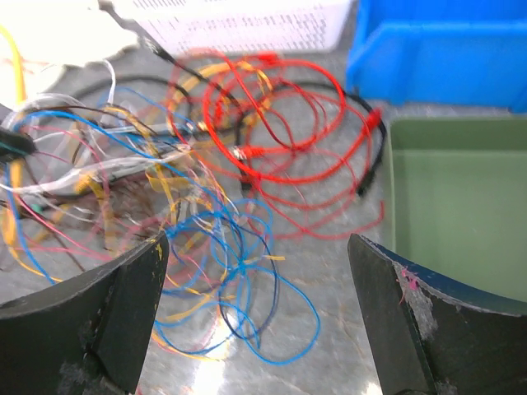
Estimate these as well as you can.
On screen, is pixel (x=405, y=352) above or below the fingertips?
below
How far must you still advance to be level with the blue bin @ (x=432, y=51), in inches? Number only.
9.8
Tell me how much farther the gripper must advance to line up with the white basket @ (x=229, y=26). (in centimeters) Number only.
38.7
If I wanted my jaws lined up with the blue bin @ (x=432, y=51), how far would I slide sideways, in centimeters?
right: 18.2
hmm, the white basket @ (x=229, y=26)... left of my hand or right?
left
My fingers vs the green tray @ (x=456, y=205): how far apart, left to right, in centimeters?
right: 20.8
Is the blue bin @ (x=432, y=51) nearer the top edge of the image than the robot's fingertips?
yes
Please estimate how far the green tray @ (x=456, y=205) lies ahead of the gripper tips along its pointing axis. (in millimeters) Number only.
131
